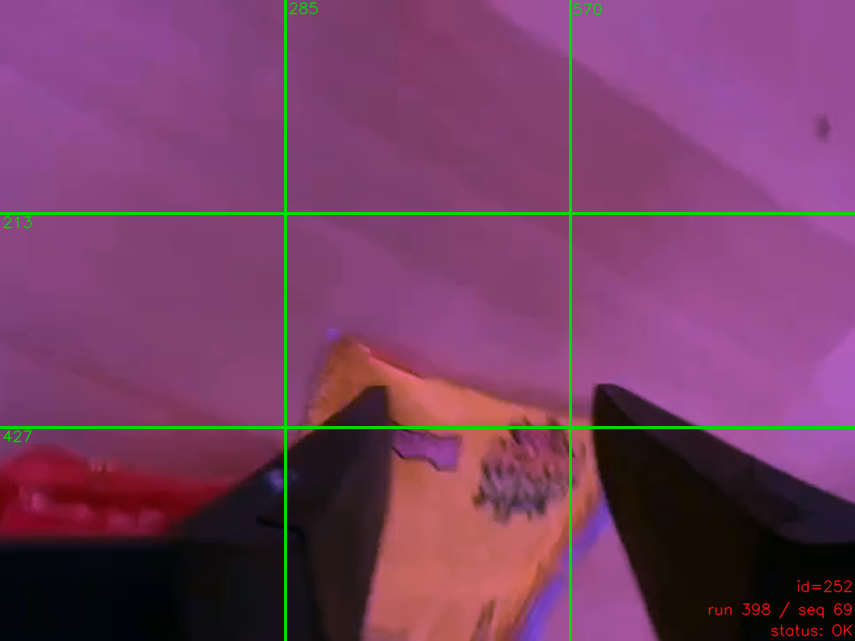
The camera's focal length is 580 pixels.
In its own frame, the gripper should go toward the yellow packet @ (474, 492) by 0.6 centimetres left and 2.0 centimetres down.
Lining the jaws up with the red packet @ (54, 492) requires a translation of 8.1 centimetres left and 0.9 centimetres down.
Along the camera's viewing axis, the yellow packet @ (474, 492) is 12.0 centimetres out.
